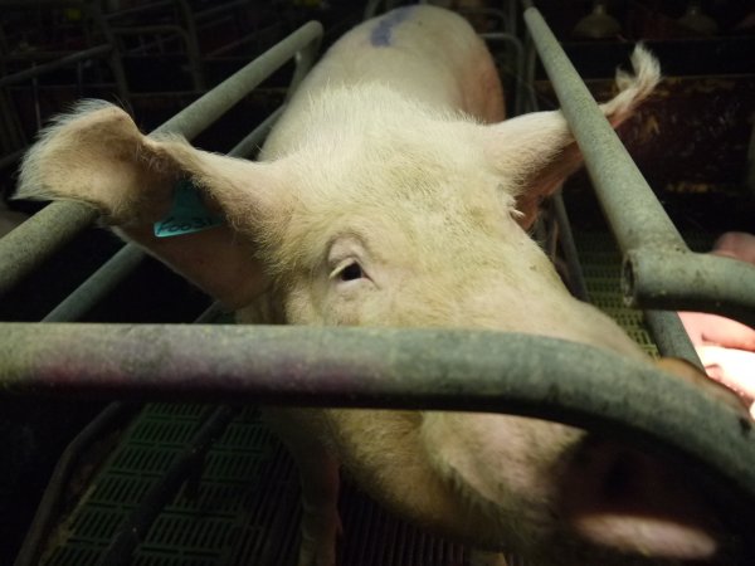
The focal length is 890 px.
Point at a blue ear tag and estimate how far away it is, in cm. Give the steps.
Pixel: (186, 213)
Edge pixels: (157, 237), (200, 200)
Apparent size = sqrt((200 - 157)**2 + (237 - 200)**2) = 57 px
Actual size ~ 5.0 cm
Depth = focal length * actual size / apparent size = 890 * 5.0 / 57 = 78.1 cm
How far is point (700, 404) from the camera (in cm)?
46.1
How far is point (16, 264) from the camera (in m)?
0.630
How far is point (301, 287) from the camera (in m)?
0.816
